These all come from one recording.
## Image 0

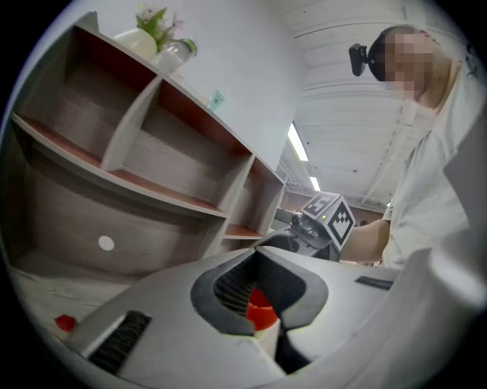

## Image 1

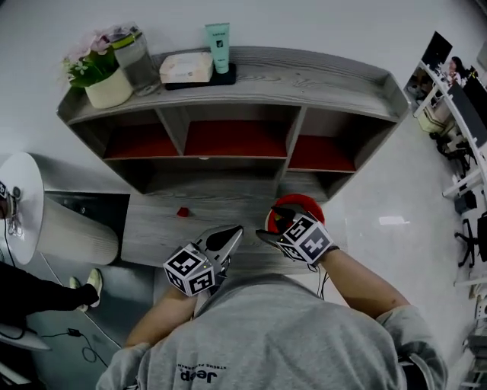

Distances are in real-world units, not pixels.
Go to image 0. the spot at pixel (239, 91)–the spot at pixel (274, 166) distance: 44.3 centimetres
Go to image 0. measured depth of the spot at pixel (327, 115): 152.4 centimetres
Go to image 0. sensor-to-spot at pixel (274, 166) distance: 68.8 centimetres
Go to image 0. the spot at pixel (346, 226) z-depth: 14.5 centimetres
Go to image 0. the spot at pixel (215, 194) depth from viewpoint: 39.2 centimetres
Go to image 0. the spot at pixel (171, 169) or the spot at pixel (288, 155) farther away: the spot at pixel (288, 155)
